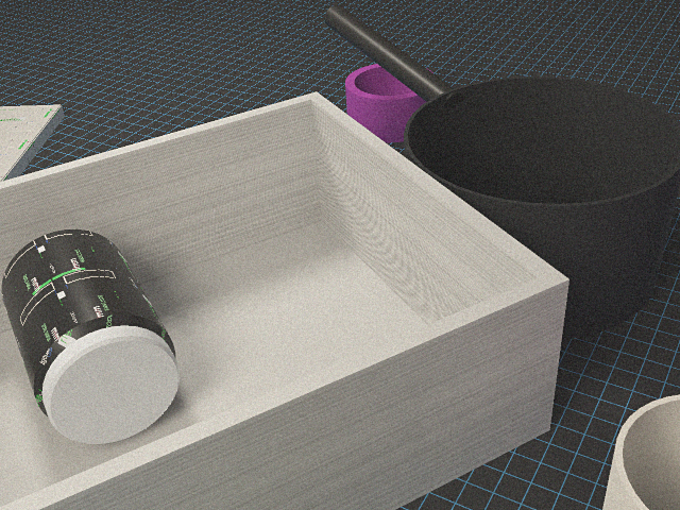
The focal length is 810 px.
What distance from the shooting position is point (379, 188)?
0.59 metres

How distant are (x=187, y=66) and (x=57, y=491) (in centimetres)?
77.4

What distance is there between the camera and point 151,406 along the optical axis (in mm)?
511

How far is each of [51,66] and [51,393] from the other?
71.1cm

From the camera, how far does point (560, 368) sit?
0.55m

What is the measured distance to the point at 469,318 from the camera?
41.7 centimetres

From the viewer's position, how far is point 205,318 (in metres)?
0.61

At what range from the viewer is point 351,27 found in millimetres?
727

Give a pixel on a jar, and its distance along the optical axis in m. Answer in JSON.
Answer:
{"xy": [88, 337], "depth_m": 0.474}

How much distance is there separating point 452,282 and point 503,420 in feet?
0.34

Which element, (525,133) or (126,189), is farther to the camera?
(525,133)

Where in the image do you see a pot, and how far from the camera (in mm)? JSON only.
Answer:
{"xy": [549, 165], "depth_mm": 704}

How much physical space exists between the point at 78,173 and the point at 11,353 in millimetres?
143

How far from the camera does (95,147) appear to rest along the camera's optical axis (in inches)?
34.06

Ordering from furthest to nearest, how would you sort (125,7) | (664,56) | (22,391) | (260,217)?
(125,7), (664,56), (260,217), (22,391)

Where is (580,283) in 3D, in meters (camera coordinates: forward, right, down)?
(0.545, 0.163, 0.019)

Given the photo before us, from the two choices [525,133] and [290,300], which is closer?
[290,300]

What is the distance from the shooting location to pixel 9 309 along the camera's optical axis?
54.4 cm

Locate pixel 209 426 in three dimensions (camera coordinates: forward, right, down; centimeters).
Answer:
(36.8, -5.9, 7.8)
